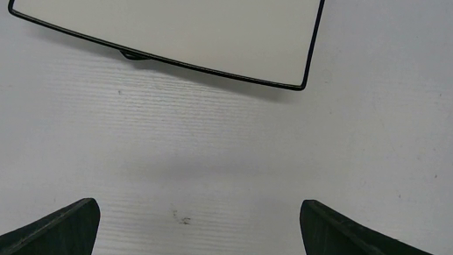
- gripper advance to level with the white plate @ (236, 14): 15.9 centimetres.
- the white plate @ (236, 14) lateral position vs fingertips: 2.2 centimetres to the right.
